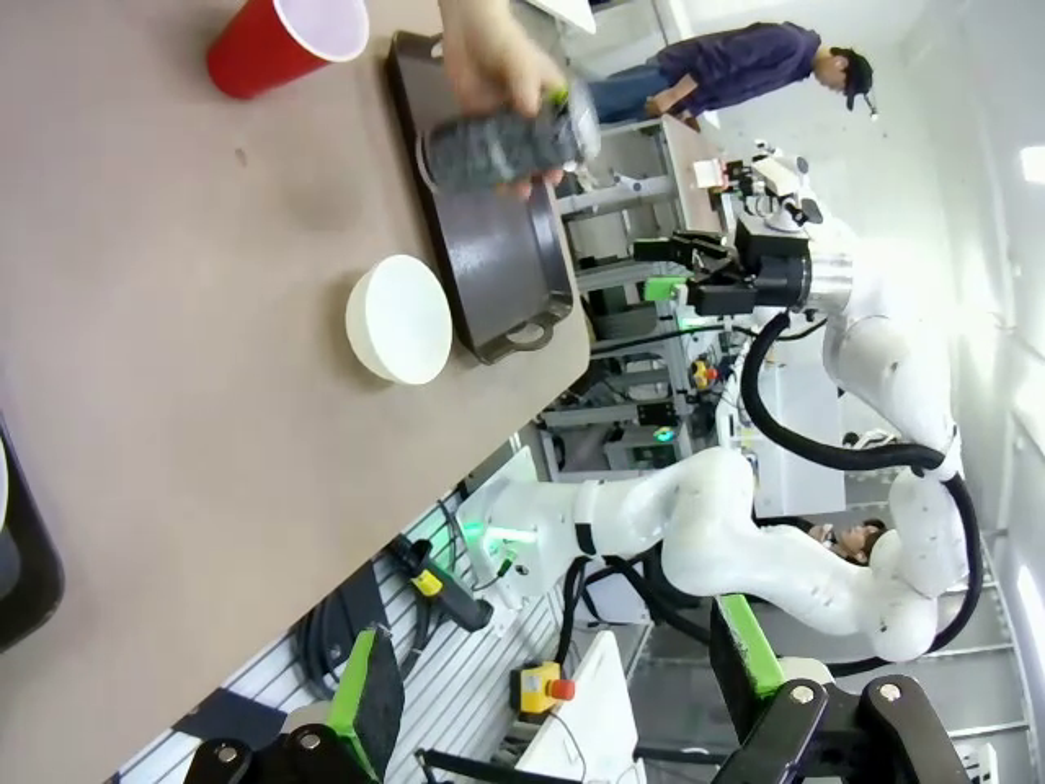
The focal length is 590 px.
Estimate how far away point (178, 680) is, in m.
0.354
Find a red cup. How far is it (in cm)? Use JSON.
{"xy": [273, 41], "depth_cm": 35.0}
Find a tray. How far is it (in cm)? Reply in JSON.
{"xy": [502, 262], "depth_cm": 77.8}
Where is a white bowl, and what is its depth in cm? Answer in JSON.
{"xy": [397, 314], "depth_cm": 54.2}
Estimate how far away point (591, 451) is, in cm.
299.8
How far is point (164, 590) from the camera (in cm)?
35.7
